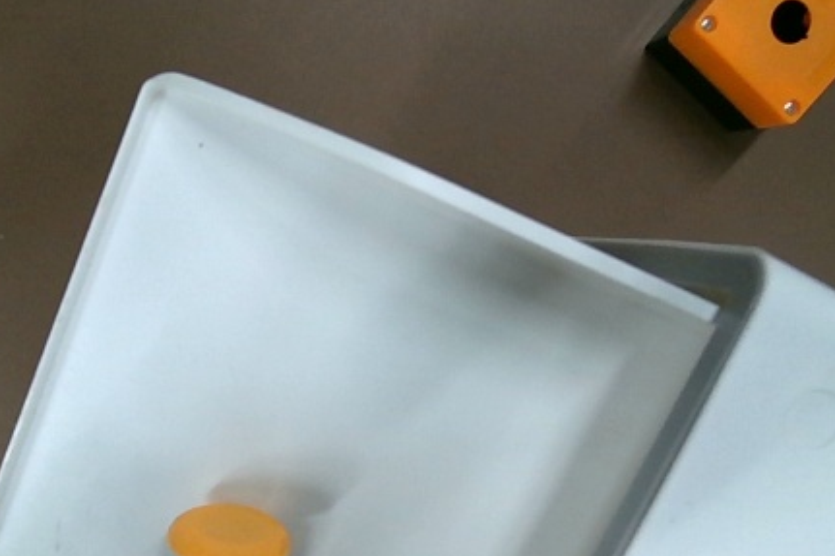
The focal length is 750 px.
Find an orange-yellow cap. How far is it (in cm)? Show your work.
Location: (225, 541)
Edge pixels: (169, 542), (289, 542)
Size in pixels = 289 - 169 = 120 px
Actual size ≈ 3.6 cm
Depth = focal length * actual size / size in pixels = 750 * 3.6 / 120 = 22.5 cm
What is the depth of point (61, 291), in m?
0.450
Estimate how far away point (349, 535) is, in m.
0.258
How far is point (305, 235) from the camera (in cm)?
23.6
